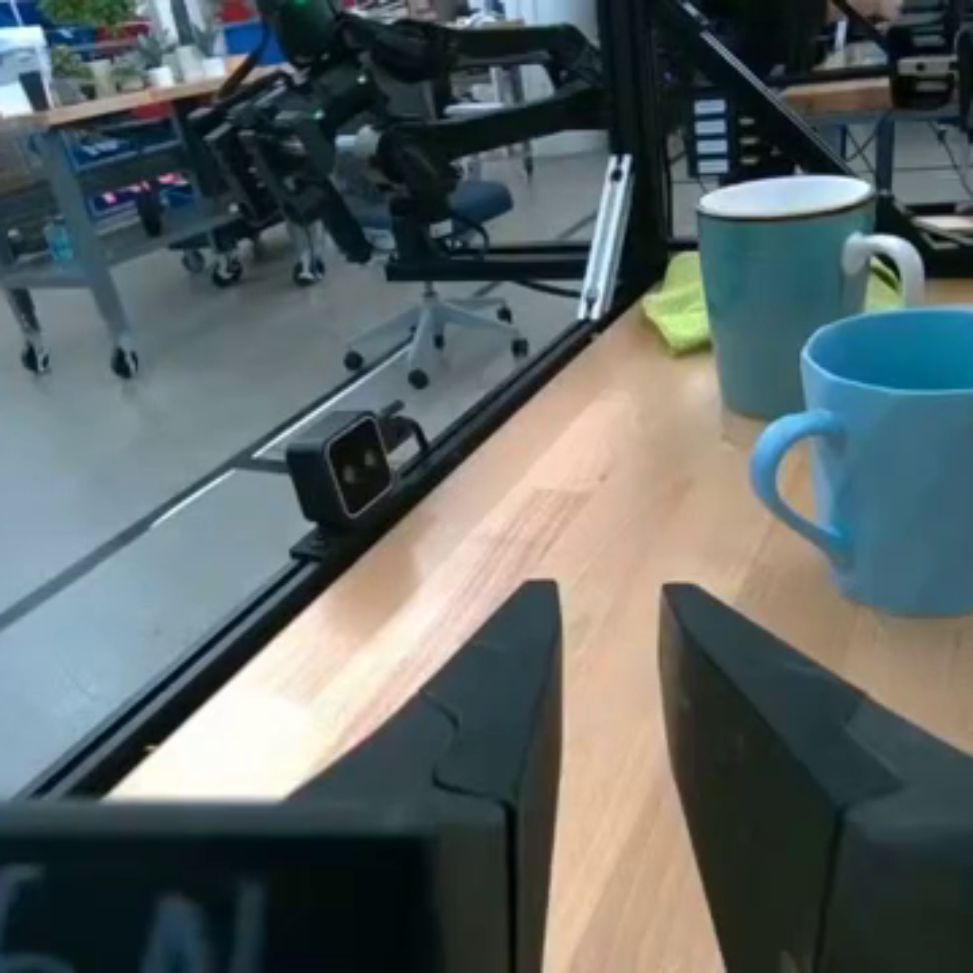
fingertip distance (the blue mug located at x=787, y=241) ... 384 mm.
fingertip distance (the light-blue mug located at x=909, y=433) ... 223 mm.
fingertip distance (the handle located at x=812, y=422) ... 229 mm.
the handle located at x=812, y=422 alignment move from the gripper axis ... Right by 91 mm and down by 35 mm.
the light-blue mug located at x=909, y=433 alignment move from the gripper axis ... Right by 118 mm and down by 33 mm.
